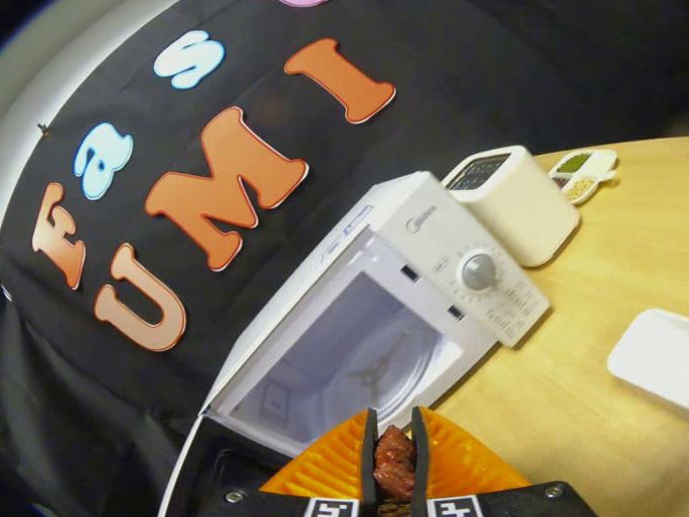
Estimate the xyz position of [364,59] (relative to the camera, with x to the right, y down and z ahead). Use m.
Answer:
(0.029, -0.582, 0.695)

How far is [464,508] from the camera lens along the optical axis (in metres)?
0.06

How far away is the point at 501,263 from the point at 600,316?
5.54 inches

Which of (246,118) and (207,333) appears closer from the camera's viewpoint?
(246,118)

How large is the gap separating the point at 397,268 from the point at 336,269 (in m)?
0.06

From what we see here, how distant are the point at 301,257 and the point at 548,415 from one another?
647mm

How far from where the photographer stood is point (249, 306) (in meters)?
0.81

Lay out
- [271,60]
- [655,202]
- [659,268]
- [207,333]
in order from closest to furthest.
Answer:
[659,268], [655,202], [271,60], [207,333]

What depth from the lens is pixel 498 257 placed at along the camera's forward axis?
0.32 metres

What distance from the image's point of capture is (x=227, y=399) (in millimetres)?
361

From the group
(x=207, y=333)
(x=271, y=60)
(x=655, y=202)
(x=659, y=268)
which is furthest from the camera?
(x=207, y=333)

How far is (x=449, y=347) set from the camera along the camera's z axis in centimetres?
40.3

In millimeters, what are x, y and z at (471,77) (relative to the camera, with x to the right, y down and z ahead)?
(316, -567, 713)

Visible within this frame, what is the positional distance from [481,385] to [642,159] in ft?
1.59

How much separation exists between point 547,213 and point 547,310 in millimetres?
150

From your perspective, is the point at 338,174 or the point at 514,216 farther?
the point at 338,174

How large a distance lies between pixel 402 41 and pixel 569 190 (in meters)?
0.63

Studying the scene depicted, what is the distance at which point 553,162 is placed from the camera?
1.885 feet

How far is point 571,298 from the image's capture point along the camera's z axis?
334 mm

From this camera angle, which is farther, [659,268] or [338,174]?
[338,174]

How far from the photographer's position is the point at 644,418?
0.16 m

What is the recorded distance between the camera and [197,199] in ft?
2.41

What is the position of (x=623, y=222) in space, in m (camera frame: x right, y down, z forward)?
(0.371, -0.064, 0.325)
